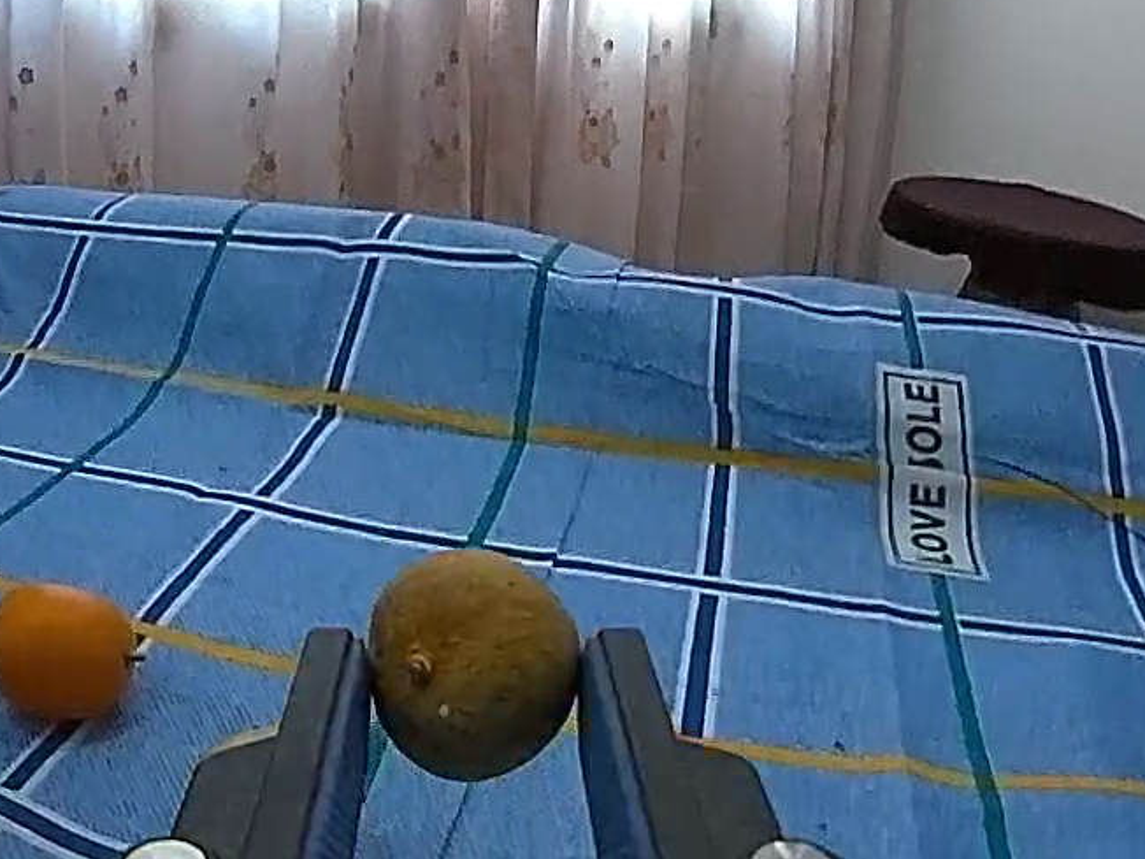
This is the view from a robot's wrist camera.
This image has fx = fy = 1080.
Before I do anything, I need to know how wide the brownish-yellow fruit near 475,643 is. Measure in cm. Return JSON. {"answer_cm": 2.2}
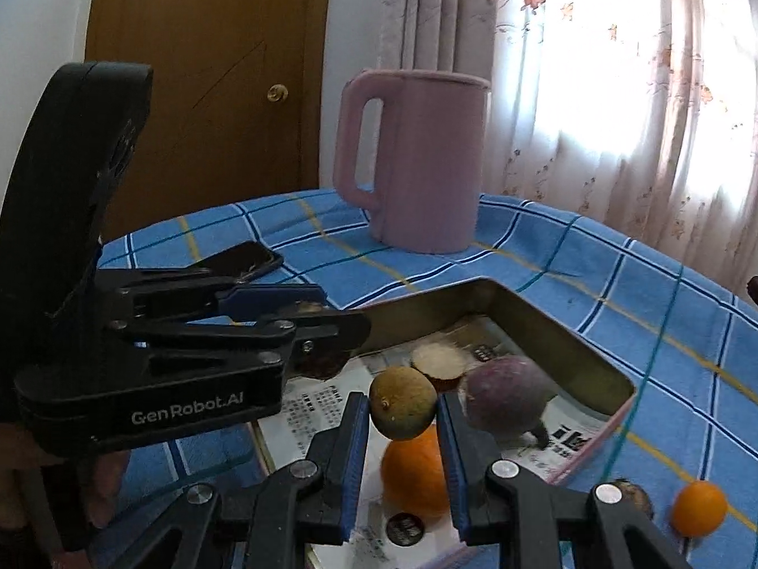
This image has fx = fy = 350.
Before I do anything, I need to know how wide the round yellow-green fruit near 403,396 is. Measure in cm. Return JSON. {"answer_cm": 2.2}
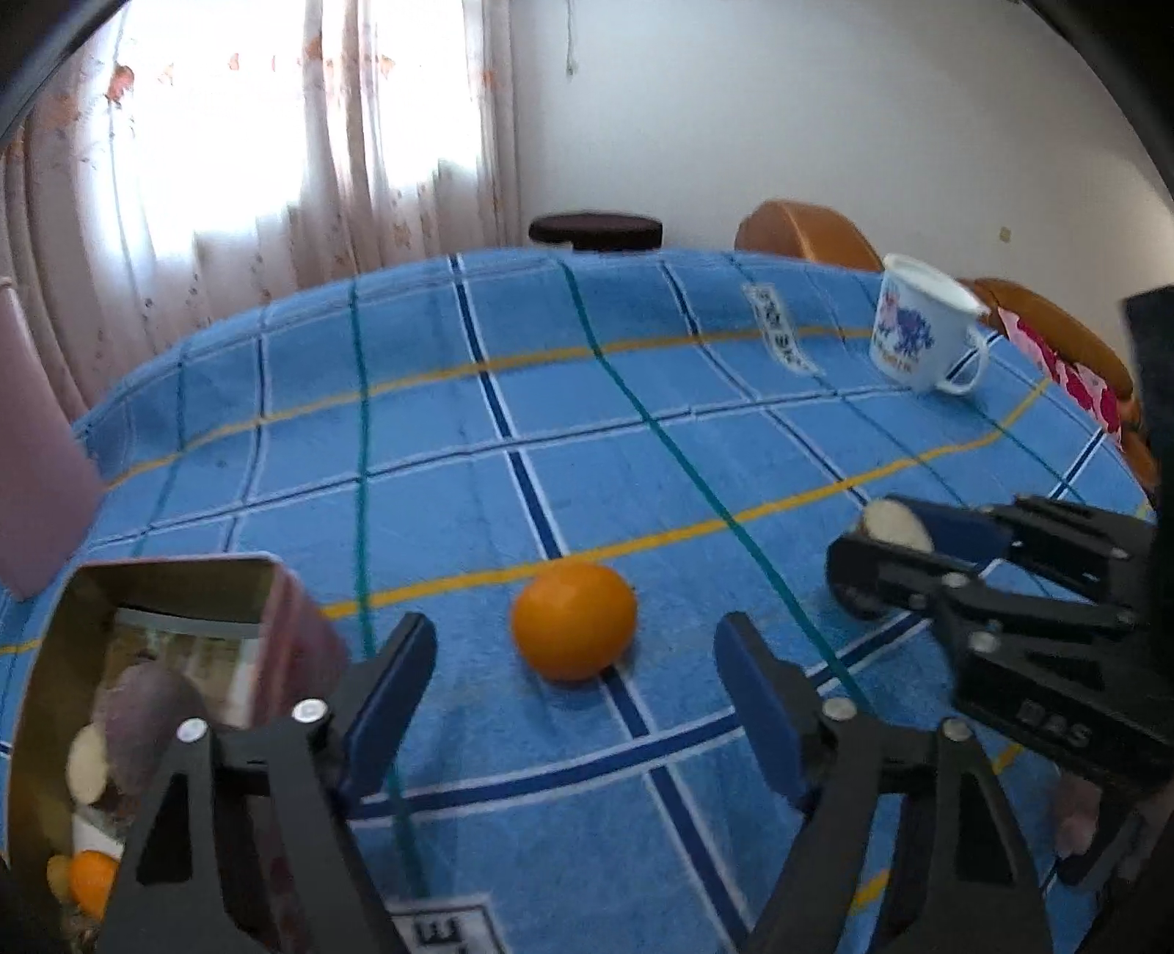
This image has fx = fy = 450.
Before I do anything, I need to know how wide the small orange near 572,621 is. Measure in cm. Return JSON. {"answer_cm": 3.9}
